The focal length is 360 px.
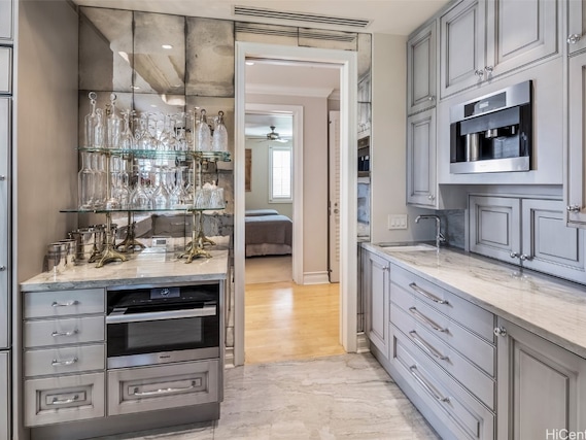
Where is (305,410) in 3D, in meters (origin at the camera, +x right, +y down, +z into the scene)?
(0.08, 1.15, 2.19)

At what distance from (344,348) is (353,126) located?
1807 mm

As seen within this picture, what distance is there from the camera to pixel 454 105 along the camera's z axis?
226 centimetres

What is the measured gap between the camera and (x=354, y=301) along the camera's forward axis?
2931 mm

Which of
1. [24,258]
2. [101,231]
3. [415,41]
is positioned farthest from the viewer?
[415,41]

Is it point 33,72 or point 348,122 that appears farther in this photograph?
point 348,122

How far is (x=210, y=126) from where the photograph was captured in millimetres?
2594

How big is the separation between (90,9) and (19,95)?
1.07 metres

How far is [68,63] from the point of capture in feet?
7.57

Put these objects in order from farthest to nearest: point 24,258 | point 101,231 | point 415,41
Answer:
1. point 415,41
2. point 101,231
3. point 24,258

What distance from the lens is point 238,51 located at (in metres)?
2.64

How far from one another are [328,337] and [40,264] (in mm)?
2252

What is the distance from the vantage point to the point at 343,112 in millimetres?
2900

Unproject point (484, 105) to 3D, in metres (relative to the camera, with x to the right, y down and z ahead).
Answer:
(1.06, -0.63, 1.97)

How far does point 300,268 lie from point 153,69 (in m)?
3.16

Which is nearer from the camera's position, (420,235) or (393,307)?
(393,307)

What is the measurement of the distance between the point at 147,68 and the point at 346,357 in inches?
102

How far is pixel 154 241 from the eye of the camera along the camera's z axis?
8.48ft

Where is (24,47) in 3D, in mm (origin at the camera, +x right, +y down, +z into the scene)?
(-1318, -844, 1809)

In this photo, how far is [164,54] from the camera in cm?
257

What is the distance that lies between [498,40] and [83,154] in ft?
8.16

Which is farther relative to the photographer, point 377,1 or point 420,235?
point 420,235

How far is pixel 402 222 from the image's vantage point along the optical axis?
9.64 feet
